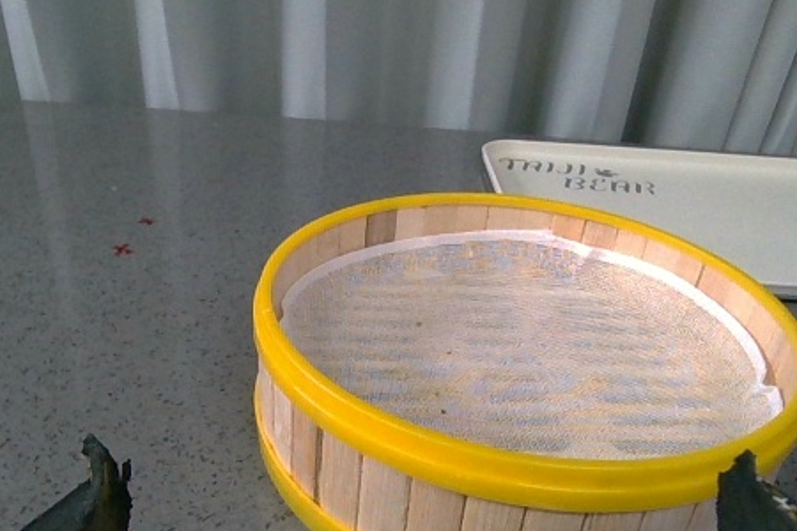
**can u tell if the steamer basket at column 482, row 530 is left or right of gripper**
Right

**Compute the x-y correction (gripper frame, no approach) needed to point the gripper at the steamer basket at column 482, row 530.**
Right by 1.2 inches; down by 3.4 inches

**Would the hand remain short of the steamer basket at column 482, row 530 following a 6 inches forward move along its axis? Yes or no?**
No

